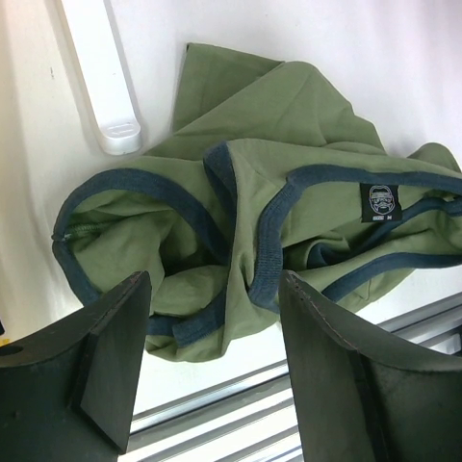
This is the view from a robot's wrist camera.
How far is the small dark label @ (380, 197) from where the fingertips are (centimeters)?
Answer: Estimated at 22.2 cm.
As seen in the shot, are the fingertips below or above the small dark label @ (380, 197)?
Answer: In the shot, the fingertips are below the small dark label @ (380, 197).
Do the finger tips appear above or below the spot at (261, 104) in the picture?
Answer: In the picture, the finger tips are below the spot at (261, 104).
